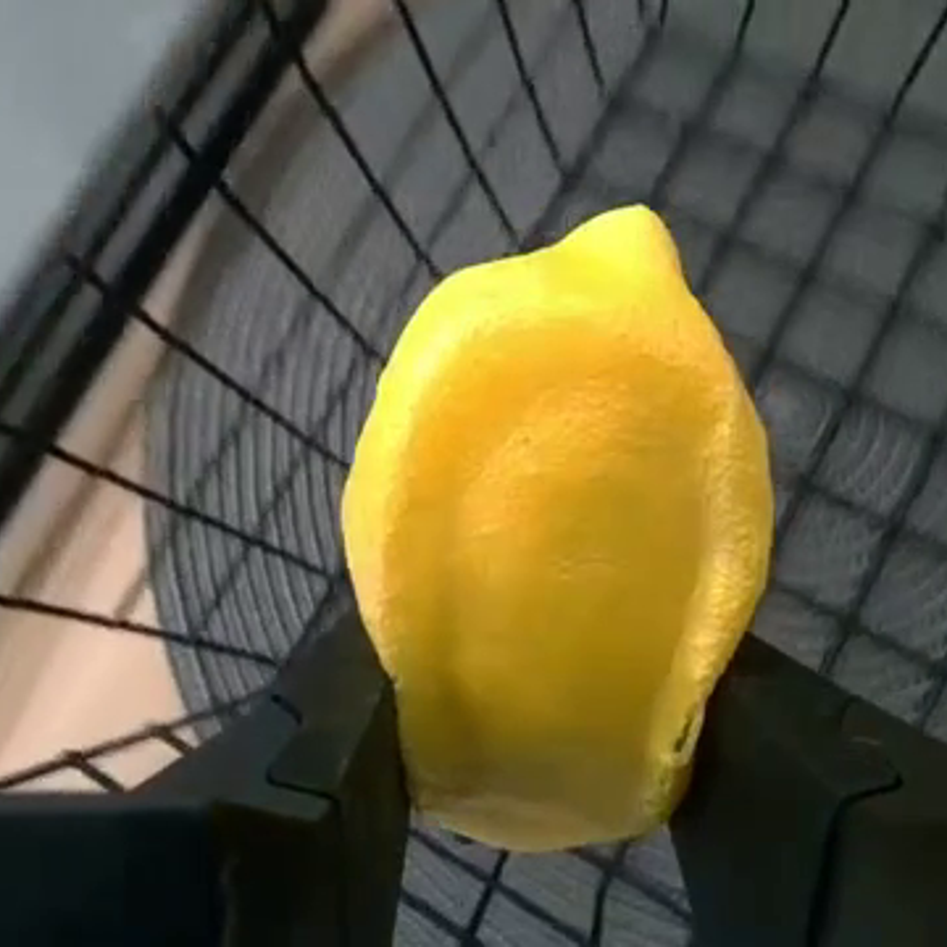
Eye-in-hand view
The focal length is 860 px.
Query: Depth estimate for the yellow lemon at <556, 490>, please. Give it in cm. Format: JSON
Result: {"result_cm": 7.8}
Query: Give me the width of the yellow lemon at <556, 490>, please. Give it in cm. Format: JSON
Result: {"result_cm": 4.1}
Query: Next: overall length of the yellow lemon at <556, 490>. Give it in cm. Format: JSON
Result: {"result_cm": 6.0}
